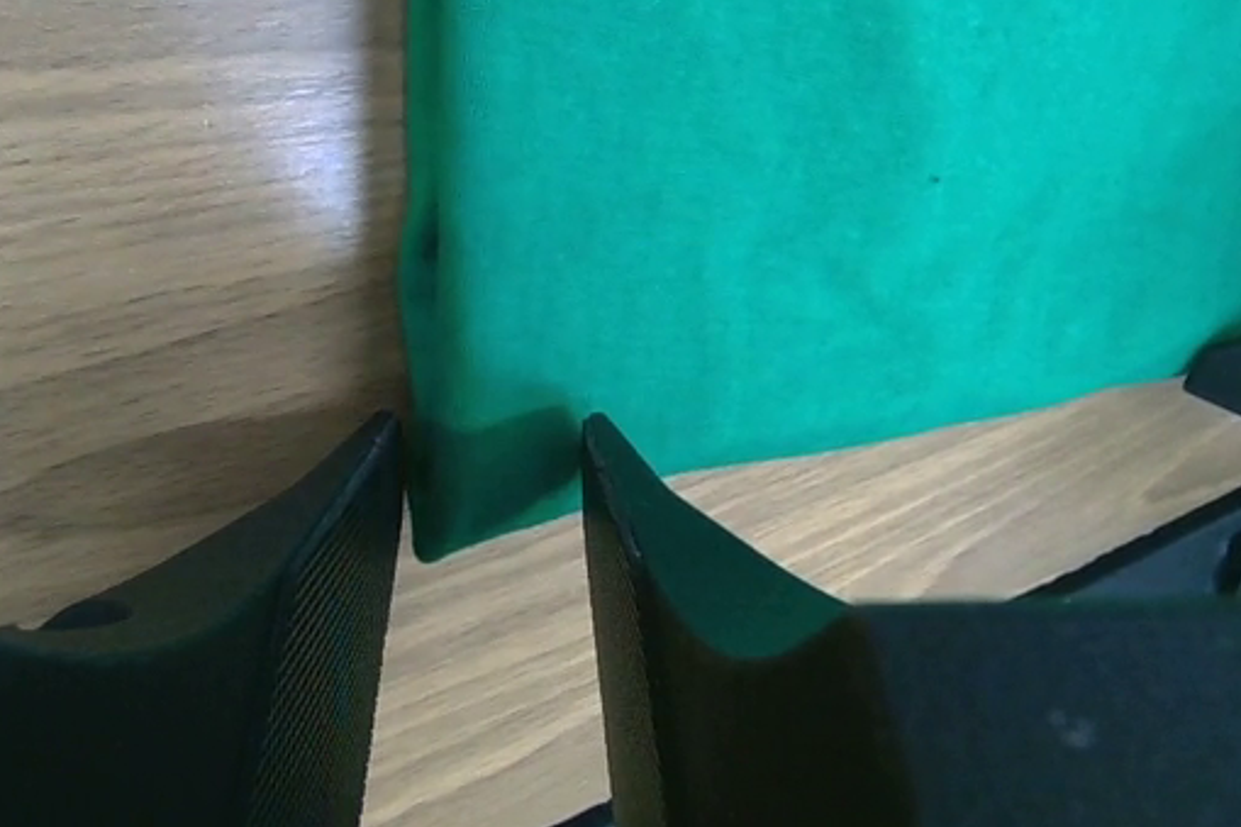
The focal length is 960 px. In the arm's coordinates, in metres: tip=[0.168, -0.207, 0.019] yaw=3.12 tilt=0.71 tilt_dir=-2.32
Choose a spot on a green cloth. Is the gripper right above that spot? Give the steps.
Green cloth: pixel (856, 50)
Going straight down, the gripper lands at: (484, 437)
Error right in the image ≈ 0.072 m
Error up in the image ≈ 0.055 m
Image right, in the arm's axes = (cos(yaw), sin(yaw)) = (cos(3.12), sin(3.12)) = (-1.000, 0.022)
Image up, in the arm's axes = (-sin(yaw), cos(yaw)) = (-0.022, -1.000)
Move = error right × image right + error up × image up = 0.072 × (-1.000, 0.022) + 0.055 × (-0.022, -1.000) = (-0.073, -0.053) m
New position = tip + move = (0.168, -0.207) + (-0.073, -0.053) = (0.095, -0.260) m
Length of the move = √((-0.073)² + (-0.053)²) = 0.090 m
Lined up (within 0.02 m)? 0.090 ≥ 0.02, so no
